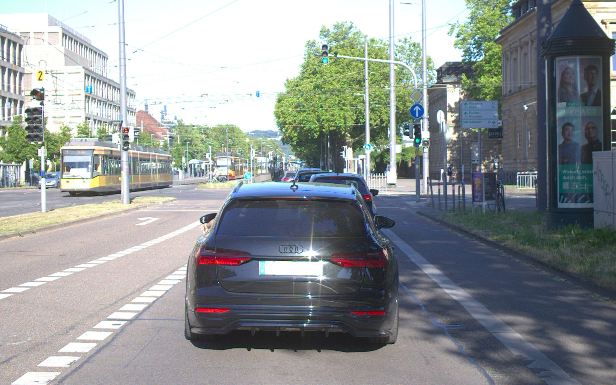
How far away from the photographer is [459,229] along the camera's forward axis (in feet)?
91.3

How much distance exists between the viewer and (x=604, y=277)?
14.9 m

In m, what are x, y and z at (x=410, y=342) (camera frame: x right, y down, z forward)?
(0.96, 1.41, 10.10)

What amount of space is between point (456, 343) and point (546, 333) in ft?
3.59

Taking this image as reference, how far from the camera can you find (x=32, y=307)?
1210cm

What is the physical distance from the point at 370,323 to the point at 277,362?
2.81 feet

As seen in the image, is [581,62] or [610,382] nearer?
[610,382]

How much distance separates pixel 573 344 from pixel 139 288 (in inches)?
243

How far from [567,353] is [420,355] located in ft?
4.39

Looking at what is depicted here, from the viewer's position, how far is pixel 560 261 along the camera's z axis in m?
17.4

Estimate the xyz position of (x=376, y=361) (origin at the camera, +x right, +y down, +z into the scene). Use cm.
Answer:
(58, 142, 910)

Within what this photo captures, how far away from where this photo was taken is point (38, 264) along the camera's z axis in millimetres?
17377

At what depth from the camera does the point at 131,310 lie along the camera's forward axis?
12.0 m

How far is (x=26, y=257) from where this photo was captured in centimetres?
1866

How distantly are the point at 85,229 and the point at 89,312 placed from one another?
15.1 m

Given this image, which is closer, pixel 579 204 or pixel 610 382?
pixel 610 382

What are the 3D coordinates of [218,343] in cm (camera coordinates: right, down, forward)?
(-73, 130, 926)

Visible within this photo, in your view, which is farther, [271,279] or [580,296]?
[580,296]

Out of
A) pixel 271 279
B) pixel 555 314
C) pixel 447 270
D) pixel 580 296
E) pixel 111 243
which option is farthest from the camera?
pixel 111 243

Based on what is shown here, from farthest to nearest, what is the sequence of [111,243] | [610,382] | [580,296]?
1. [111,243]
2. [580,296]
3. [610,382]

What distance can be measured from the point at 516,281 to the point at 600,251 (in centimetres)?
351

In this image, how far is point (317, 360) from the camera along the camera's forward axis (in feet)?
29.8

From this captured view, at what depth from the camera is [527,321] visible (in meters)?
11.5
